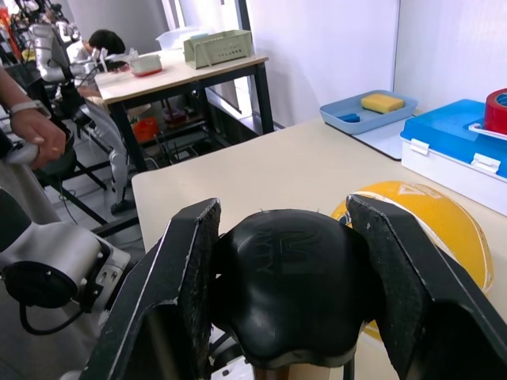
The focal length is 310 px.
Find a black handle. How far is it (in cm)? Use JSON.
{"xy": [289, 273], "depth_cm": 7.1}
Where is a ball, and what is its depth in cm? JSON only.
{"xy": [444, 229], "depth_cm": 27.6}
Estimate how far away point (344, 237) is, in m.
0.080
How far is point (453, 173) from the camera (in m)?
0.529
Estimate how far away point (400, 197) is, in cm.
30.3
